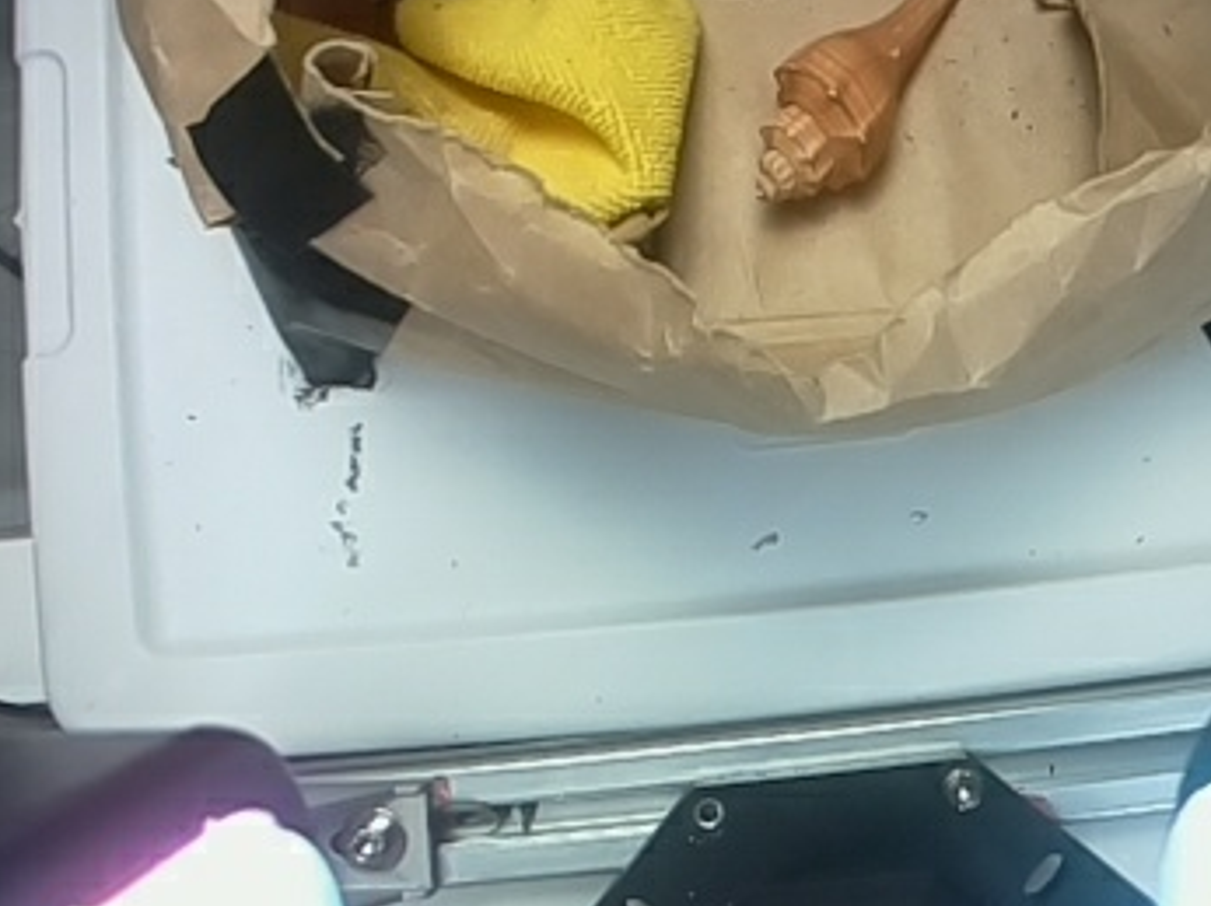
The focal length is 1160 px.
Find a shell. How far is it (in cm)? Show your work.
Location: (841, 89)
Edge pixels: (801, 49), (902, 97)
Apparent size = sqrt((902 - 801)^2 + (97 - 49)^2) = 112 px
True size ≈ 2.7 cm
Distance from the camera = focal length * true size / apparent size = 1160 * 2.7 / 112 = 28.0 cm
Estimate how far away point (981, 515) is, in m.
0.288
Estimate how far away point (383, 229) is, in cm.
18.0
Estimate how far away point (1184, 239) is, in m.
0.176
